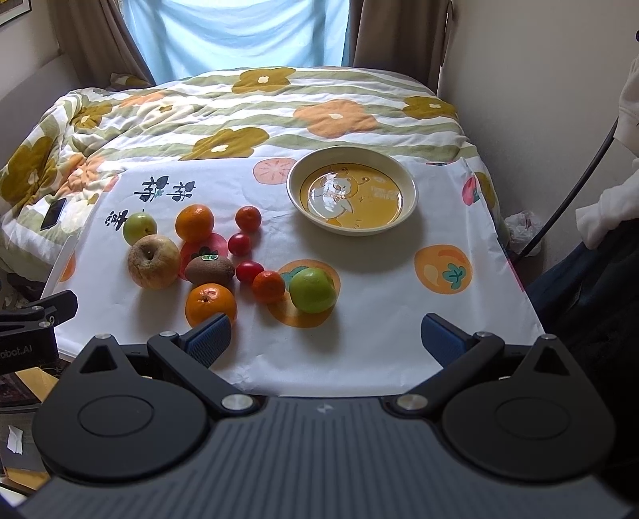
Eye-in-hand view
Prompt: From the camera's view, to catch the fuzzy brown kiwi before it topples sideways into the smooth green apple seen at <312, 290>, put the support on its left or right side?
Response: Right

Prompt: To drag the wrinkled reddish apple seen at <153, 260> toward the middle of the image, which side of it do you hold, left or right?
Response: Right

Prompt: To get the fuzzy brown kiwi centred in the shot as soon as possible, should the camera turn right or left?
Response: Left

